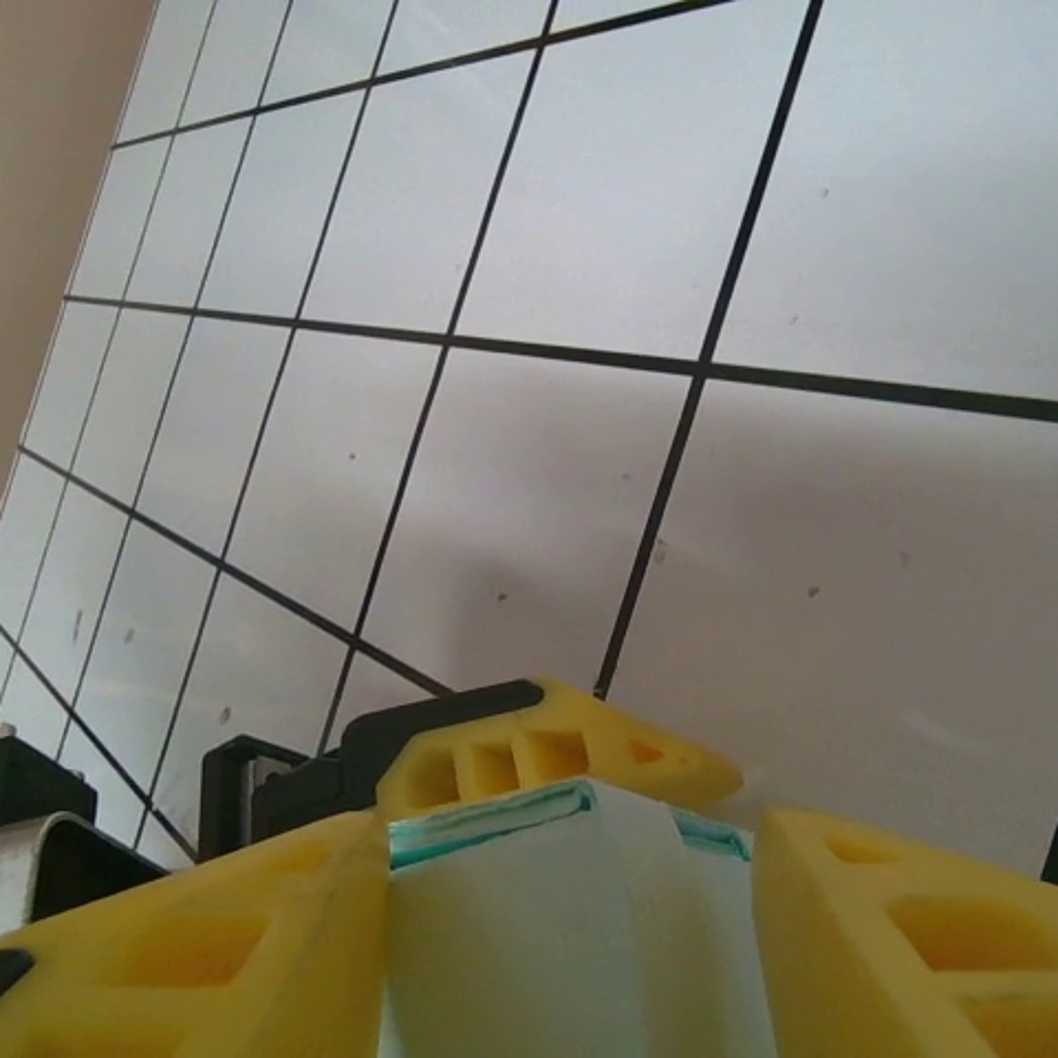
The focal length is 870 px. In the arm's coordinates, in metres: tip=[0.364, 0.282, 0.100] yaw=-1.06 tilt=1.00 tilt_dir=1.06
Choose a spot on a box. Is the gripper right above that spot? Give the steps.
Box: pixel (558, 929)
Where the gripper would land: (576, 859)
Gap right in the image ~ 0.006 m (as if seen from straight overhead; perspective puts the point's pixel left of the landing spot)
Gap up in the image ~ -0.007 m
Image right, in the arm's axes = (cos(yaw), sin(yaw)) = (cos(-1.06), sin(-1.06)) = (0.489, -0.872)
Image up, in the arm's axes = (-sin(yaw), cos(yaw)) = (0.872, 0.489)
Move = gap right * image right + gap up * image up = 0.006 * (0.489, -0.872) + (-0.007) * (0.872, 0.489) = (-0.003, -0.009) m
New position = tip + move = (0.364, 0.282) + (-0.003, -0.009) = (0.361, 0.273) m
Length of the move = sqrt((-0.003)**2 + (-0.009)**2) = 0.009 m
Lined up (within 0.02 m)? 0.009 < 0.02, so yes
